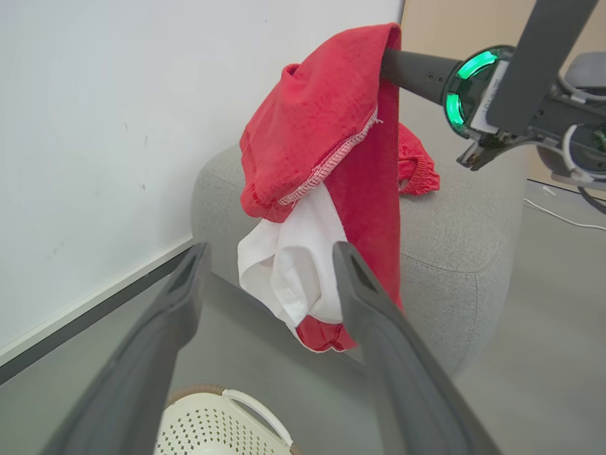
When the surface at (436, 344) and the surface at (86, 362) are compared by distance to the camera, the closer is the surface at (436, 344).
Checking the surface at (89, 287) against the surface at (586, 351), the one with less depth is the surface at (89, 287).
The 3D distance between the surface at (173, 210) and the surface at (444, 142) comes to 61.8 cm.
